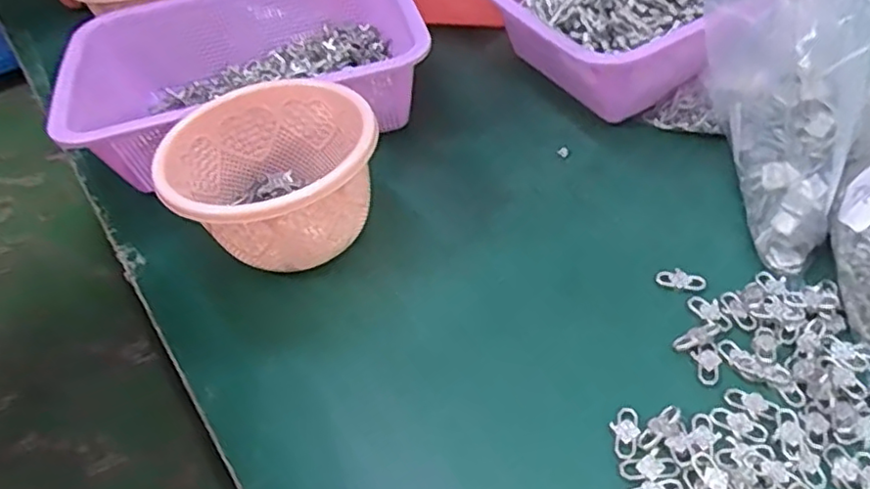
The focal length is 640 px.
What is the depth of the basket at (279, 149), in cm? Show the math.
Endpoints: (151, 175), (370, 175)
True size ≈ 16.1 cm
Size in the image = 370 - 151 = 219 px
Distance from the camera = focal length · true size / size in the image = 640 · 16.1 / 219 = 47.1 cm
